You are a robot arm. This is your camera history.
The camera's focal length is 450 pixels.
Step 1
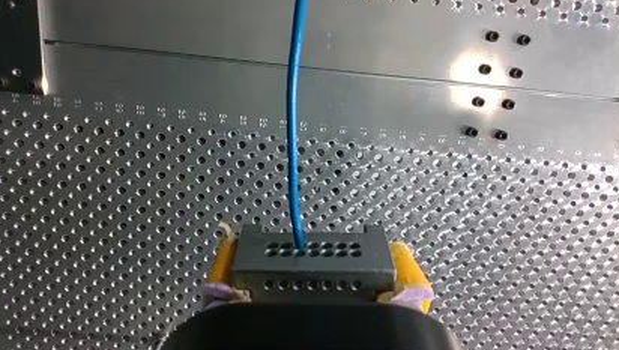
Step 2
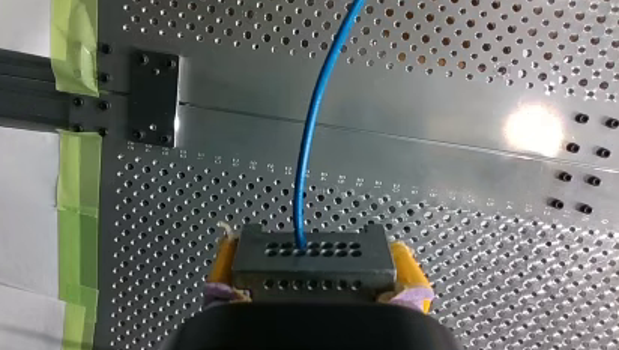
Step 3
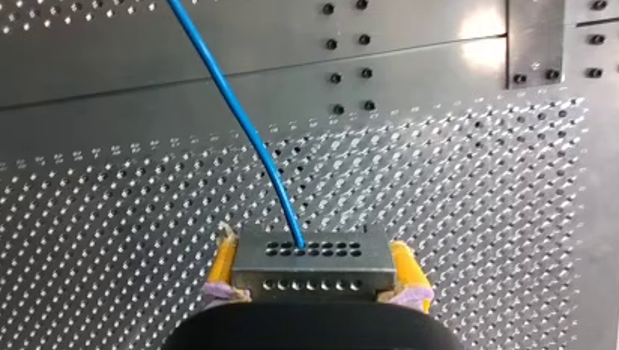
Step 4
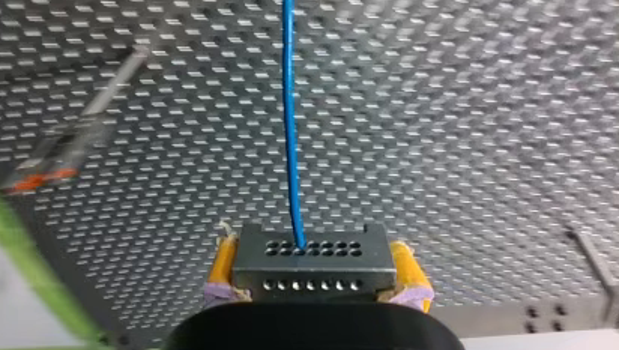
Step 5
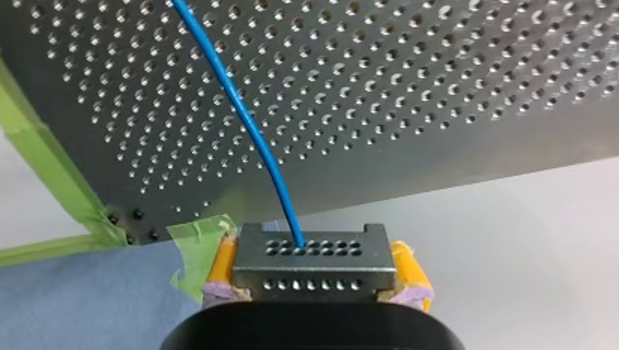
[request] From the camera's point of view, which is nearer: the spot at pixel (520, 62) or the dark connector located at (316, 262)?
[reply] the dark connector located at (316, 262)
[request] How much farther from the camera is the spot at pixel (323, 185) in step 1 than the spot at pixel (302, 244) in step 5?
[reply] 34.9 cm
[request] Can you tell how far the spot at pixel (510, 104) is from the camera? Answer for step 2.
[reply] 46.2 cm
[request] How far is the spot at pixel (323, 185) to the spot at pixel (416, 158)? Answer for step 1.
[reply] 9.9 cm
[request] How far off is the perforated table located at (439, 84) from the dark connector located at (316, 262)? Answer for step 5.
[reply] 27.1 cm
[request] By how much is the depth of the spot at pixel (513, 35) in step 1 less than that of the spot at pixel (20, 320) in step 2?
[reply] 15.0 cm
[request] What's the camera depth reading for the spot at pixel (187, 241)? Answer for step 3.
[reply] 48.3 cm
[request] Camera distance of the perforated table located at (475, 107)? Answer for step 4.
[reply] 36.1 cm
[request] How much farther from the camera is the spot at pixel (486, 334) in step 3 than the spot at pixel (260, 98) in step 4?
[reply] 14.9 cm
